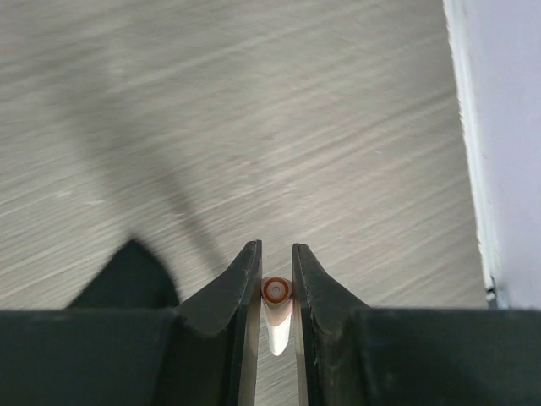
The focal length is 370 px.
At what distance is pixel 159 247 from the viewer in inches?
9.75

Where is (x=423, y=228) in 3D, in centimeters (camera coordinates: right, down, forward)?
(13.2, 2.2, 31.1)

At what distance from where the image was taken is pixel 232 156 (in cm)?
24.8

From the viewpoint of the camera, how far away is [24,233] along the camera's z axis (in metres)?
0.22

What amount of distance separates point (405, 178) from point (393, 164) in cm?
1.7

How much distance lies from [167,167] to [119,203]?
0.124ft

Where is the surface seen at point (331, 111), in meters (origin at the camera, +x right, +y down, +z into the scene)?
(0.044, -0.066, 0.261)

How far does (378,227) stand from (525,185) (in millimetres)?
145

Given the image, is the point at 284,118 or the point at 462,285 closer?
the point at 284,118

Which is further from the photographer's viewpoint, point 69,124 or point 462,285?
point 462,285

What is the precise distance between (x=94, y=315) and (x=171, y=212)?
0.22m

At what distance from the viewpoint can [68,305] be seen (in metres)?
0.24

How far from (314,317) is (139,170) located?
0.619 ft

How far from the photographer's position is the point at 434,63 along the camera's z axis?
0.909 ft

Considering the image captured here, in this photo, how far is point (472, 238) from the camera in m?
0.33

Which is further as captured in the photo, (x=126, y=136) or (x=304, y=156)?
(x=304, y=156)

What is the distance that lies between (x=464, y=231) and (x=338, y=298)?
28.7cm

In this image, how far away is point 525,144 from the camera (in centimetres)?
29.9

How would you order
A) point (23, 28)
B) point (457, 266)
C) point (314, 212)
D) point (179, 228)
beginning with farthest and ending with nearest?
point (457, 266) → point (314, 212) → point (179, 228) → point (23, 28)

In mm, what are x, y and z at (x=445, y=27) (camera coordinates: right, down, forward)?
(133, -133, 273)

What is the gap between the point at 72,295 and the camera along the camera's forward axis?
23.8 centimetres

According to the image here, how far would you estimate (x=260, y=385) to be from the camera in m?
0.30

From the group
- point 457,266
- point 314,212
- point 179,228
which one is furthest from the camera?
point 457,266
